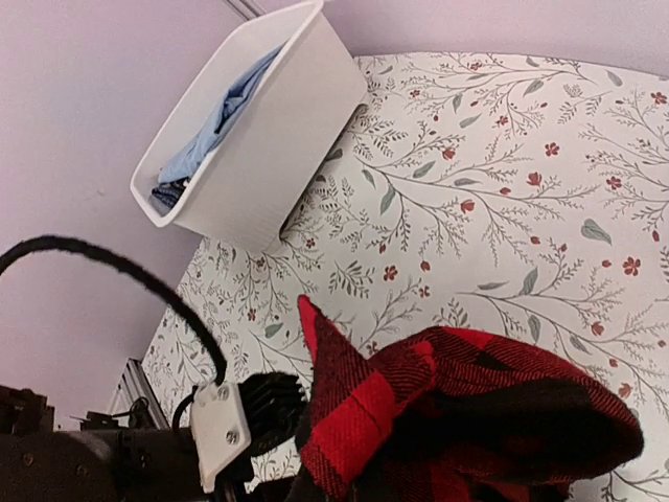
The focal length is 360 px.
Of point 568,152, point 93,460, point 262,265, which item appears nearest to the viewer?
point 93,460

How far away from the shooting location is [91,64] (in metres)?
0.438

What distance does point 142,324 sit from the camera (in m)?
0.651

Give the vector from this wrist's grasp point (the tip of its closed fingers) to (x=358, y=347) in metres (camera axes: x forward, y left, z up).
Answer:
(0.262, -0.021, -0.049)

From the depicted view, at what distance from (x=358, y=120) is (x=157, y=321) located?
557 mm

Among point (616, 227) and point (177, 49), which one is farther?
point (177, 49)

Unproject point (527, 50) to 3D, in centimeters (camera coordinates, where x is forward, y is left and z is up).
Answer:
(36.4, -24.5, 25.4)

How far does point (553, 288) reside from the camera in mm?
261

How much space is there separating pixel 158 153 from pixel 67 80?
0.213 metres

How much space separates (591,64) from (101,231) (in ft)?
2.552

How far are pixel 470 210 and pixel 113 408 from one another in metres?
0.797

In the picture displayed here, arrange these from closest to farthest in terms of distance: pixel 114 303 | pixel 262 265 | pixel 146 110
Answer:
pixel 262 265
pixel 146 110
pixel 114 303

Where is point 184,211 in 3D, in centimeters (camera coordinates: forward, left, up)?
(35.9, 16.4, 4.0)

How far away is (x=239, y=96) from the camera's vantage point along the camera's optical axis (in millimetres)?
332

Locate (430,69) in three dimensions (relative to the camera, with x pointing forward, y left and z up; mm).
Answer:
(450, -133, 254)

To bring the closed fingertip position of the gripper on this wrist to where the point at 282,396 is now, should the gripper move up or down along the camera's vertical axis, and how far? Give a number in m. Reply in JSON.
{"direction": "down", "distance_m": 0.019}

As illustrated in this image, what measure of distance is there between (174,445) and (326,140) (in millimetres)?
395

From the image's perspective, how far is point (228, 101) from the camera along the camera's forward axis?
0.320 m

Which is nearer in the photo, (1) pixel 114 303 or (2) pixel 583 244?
(2) pixel 583 244

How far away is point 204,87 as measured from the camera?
54.7cm

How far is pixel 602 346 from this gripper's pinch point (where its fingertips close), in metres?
0.243

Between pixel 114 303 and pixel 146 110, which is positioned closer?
pixel 146 110

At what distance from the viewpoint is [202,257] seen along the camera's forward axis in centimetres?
60.3

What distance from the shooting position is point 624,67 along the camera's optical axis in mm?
277

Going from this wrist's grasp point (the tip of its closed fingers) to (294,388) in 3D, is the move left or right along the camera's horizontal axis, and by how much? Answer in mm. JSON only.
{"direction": "left", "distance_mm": 23}

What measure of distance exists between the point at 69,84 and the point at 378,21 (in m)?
0.510

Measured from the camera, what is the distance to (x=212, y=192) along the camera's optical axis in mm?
375
